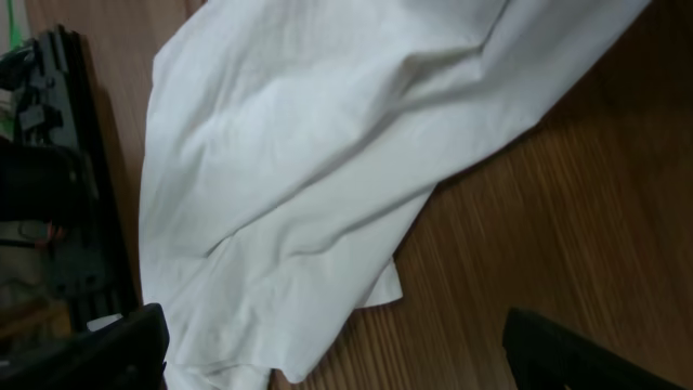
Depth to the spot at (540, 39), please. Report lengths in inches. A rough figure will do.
Close to 10 in.
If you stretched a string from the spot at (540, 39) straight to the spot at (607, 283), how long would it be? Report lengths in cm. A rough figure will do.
Somewhere around 17 cm.
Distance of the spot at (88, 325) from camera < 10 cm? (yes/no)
no
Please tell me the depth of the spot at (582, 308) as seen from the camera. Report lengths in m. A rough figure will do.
It's 0.23 m away.
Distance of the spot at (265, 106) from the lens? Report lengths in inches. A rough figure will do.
Roughly 11 in from the viewpoint.
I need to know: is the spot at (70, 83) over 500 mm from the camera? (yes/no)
no
